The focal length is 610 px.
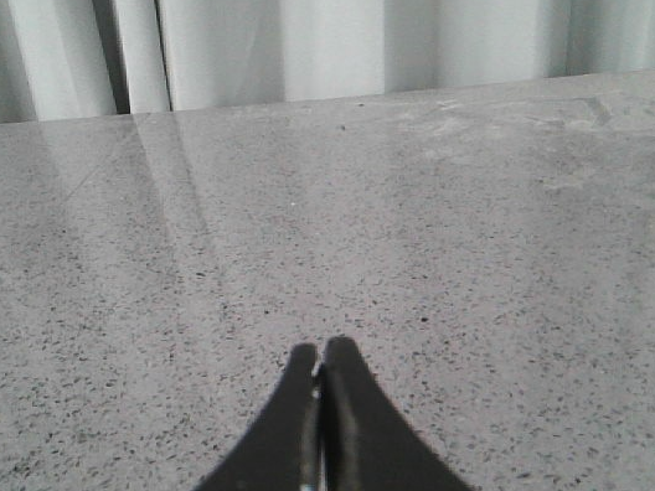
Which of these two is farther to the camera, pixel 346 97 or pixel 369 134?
pixel 346 97

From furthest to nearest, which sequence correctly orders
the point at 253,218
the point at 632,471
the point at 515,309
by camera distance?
the point at 253,218
the point at 515,309
the point at 632,471

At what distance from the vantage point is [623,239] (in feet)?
1.087

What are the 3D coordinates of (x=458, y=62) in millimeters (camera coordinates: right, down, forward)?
(140, -196, 650)

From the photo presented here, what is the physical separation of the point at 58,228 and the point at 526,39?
49.1 cm

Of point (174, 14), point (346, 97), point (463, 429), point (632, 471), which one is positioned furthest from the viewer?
point (346, 97)

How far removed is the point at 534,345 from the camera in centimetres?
25.9

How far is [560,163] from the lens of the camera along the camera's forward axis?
17.16 inches

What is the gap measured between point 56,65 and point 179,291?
429 mm

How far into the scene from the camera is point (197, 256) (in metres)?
0.354

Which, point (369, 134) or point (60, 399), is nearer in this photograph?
point (60, 399)

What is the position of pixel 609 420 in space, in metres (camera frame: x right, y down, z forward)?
(0.099, 0.061, 0.219)

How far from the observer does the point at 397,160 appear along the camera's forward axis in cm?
46.8

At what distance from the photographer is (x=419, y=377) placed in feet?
0.811

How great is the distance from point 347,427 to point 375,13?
58.7 cm

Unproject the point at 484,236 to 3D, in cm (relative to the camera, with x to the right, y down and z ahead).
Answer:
(8.9, -0.5, 34.7)

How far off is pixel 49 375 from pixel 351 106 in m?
0.429

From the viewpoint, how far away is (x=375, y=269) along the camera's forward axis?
1.061 feet

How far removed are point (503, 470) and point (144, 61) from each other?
1.834 ft

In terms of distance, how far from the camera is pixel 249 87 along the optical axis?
0.657m

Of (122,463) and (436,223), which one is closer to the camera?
(122,463)

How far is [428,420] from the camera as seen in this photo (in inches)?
8.89

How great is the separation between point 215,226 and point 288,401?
307 millimetres
